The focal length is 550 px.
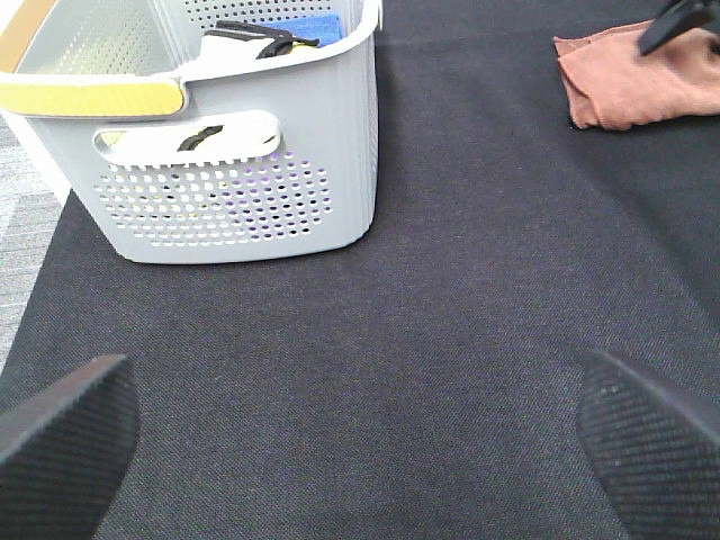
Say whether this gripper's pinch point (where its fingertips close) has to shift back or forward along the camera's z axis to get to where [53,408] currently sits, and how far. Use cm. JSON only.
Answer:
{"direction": "back", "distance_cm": 3.2}

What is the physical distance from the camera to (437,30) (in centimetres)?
64.5

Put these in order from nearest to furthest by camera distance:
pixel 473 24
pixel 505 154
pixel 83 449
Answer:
pixel 83 449, pixel 505 154, pixel 473 24

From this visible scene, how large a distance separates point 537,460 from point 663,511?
0.25m

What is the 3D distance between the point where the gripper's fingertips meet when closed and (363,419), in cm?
24.6

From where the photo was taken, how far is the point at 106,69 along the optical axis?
474 mm

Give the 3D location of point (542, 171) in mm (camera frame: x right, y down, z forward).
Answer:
(160, -64, 482)

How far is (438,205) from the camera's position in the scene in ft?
1.53

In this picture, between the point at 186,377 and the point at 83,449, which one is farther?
the point at 186,377

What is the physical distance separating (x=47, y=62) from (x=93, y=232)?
0.495ft

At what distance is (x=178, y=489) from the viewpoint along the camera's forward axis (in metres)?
0.34

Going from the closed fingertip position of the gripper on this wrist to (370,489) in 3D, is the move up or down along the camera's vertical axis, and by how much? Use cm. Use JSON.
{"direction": "down", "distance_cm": 11.1}

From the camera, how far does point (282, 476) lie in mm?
335

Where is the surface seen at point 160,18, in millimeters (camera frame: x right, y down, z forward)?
(-205, -235, 580)

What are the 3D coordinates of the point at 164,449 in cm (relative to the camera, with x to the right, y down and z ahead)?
(-12.1, 12.8, 35.2)

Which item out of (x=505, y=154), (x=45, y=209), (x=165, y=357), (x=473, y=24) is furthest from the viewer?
(x=45, y=209)

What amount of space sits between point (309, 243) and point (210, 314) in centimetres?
9.1

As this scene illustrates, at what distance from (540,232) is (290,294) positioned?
0.20 m

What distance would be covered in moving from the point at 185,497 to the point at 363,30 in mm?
292

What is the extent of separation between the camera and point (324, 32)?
58.8 centimetres

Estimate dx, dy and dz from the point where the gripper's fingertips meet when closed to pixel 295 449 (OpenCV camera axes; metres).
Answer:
(-0.039, 0.094, 0.224)

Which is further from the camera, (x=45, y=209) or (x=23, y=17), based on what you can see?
(x=45, y=209)

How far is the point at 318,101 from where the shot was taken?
0.33 m

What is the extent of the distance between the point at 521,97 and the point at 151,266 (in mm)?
382

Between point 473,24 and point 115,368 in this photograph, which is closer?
point 115,368

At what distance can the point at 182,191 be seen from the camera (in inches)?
14.73

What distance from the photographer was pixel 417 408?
0.35 metres
